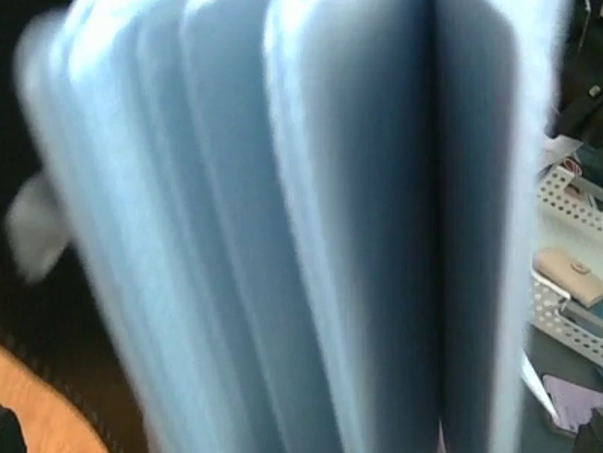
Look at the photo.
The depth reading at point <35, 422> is 48.3 cm.
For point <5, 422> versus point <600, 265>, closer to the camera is point <5, 422>.
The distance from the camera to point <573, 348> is 82.2 cm.
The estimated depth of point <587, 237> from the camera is 99.4 cm.
